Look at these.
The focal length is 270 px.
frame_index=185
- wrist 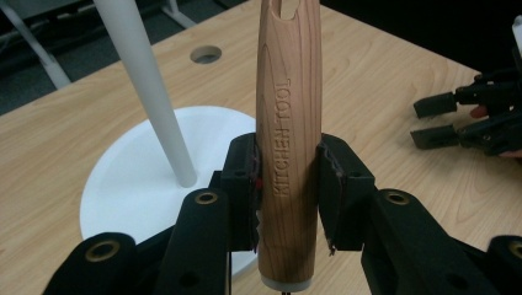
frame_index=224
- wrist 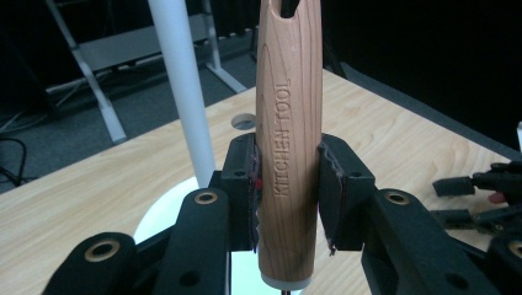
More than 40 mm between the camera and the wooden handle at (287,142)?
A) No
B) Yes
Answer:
B
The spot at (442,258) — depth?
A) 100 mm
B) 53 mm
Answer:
B
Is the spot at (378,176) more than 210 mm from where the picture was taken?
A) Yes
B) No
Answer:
A
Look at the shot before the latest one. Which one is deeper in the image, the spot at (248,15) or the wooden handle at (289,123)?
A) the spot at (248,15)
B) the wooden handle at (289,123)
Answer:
A
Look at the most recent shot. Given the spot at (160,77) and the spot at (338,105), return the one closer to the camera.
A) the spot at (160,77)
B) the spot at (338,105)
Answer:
B
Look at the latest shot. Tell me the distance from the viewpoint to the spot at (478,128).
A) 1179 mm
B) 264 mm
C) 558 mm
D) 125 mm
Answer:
A
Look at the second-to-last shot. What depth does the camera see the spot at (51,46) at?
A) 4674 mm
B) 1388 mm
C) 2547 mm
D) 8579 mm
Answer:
B
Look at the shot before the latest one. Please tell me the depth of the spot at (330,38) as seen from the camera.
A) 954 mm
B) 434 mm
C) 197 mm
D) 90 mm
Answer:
B
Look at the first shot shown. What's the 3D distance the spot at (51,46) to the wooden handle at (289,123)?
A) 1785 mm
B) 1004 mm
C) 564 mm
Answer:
A
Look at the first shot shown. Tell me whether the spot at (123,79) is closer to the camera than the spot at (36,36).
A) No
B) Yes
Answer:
B
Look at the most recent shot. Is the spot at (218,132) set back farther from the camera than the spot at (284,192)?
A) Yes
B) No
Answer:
A
